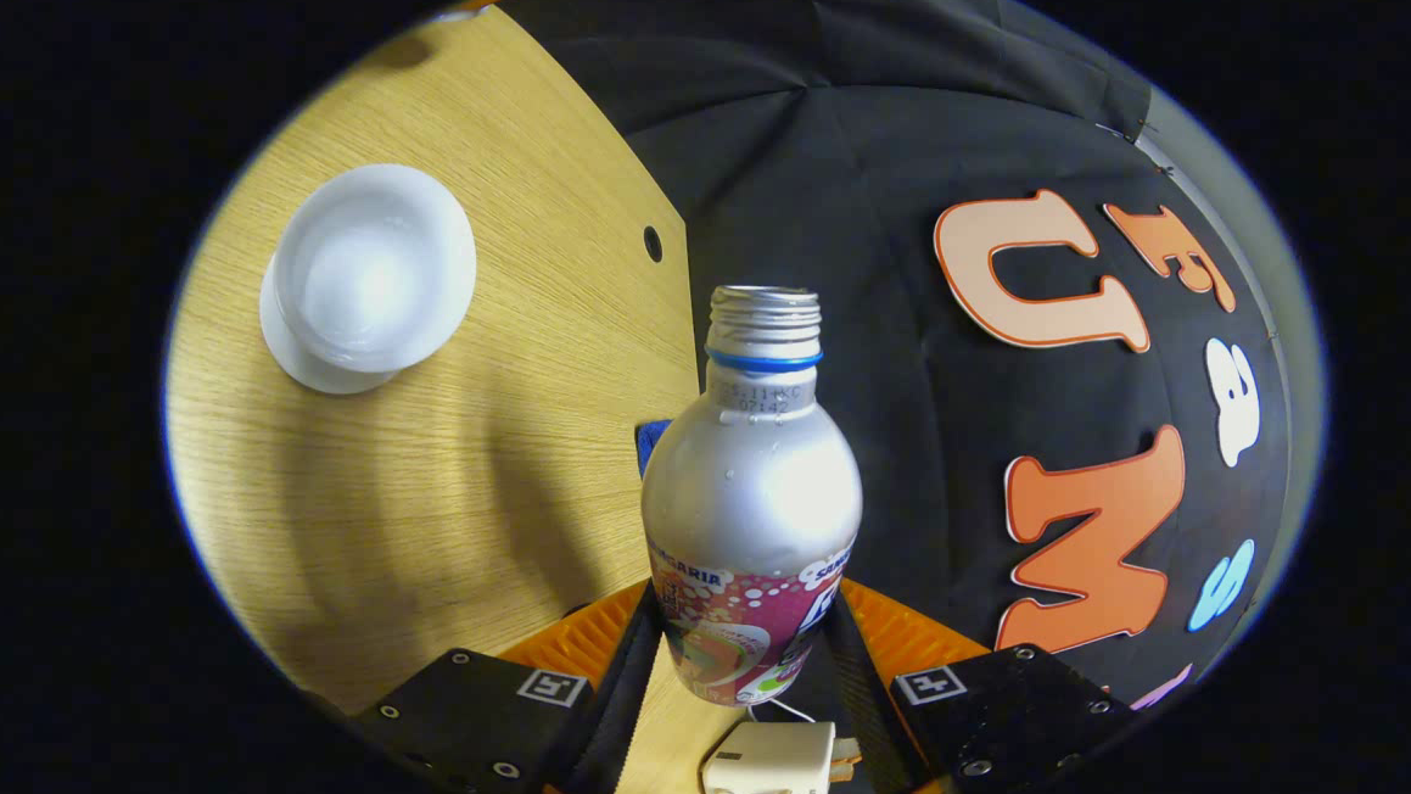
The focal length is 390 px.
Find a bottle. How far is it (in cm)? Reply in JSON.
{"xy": [752, 475], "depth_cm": 8.7}
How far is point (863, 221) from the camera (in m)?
0.48
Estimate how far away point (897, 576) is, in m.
0.41
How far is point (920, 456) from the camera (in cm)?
41.9
